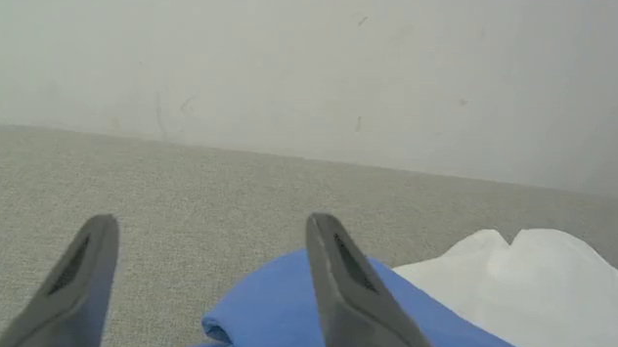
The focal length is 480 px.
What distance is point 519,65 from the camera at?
Somewhere near 634 mm.
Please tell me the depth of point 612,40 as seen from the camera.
Around 630 mm.
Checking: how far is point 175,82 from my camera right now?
598 mm, roughly.
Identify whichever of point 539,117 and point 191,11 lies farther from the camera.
That would be point 539,117.
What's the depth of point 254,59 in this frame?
Approximately 593 mm.
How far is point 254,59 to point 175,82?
I'd say 106 mm.
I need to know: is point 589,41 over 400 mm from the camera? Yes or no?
yes
